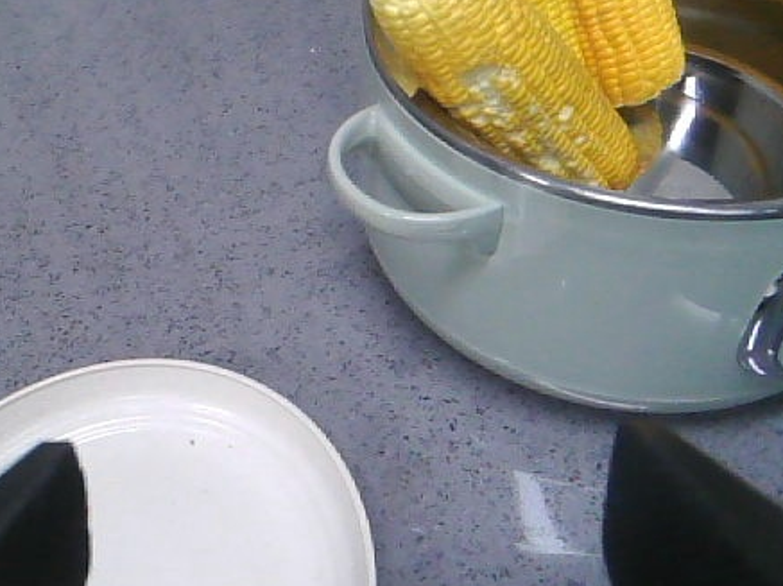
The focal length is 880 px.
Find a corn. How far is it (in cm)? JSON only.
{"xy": [486, 54], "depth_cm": 30.7}
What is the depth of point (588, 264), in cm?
30.6
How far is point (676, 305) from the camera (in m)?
0.308
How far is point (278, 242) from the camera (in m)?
0.468
